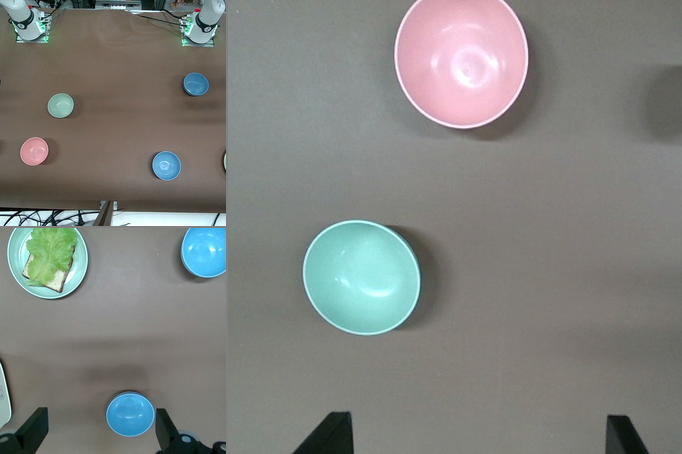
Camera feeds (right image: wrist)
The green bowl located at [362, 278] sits 41.9 centimetres from the gripper's fingertips.
